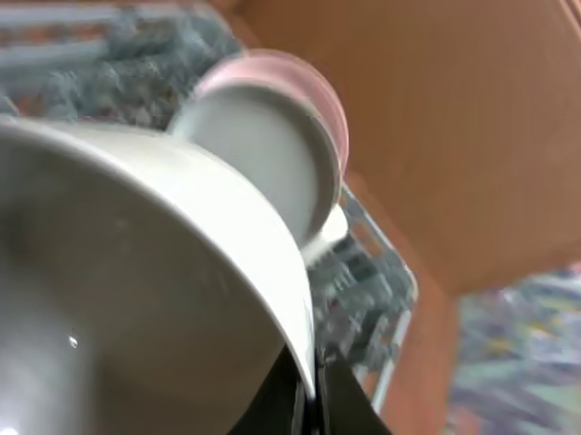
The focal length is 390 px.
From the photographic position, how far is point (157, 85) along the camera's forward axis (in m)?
0.499

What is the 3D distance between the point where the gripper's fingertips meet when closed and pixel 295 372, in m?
0.022

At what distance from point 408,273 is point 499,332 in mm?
443

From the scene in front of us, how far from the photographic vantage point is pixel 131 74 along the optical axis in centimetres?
47.0

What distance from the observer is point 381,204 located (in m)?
0.825

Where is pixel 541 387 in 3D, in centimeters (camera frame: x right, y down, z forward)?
(56.5, 38.2, 84.5)

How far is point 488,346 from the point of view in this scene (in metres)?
0.871

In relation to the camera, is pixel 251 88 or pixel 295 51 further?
pixel 295 51

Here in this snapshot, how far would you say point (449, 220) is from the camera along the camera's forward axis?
2.538ft

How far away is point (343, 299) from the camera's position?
57.1 centimetres

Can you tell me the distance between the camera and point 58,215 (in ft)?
0.399

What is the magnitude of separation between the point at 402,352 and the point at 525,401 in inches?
18.36

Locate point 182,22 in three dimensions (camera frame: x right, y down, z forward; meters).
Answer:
(-0.134, -0.242, 0.493)

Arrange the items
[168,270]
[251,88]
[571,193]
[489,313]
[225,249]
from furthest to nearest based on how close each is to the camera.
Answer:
[489,313]
[571,193]
[251,88]
[168,270]
[225,249]

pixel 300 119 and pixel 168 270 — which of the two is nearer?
pixel 168 270

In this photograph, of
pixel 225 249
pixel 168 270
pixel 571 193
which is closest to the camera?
pixel 225 249

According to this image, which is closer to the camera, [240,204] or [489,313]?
[240,204]

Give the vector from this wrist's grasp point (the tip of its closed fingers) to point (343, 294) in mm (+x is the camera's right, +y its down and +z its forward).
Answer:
(74, 79, 481)

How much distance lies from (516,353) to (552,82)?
579 mm

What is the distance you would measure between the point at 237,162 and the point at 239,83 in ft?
0.265

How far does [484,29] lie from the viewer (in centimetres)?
61.8

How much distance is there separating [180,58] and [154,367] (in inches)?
18.99

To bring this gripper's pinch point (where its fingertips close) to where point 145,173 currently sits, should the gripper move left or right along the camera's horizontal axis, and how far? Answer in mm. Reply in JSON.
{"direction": "left", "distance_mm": 30}

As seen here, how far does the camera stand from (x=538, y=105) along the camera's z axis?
24.64 inches

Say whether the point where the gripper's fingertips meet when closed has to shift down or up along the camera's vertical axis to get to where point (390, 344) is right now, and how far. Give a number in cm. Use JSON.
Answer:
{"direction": "down", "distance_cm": 12.2}

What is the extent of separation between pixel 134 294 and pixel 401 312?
448 mm

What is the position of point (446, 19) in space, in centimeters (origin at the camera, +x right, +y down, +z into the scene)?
(25.8, -32.9, 63.7)
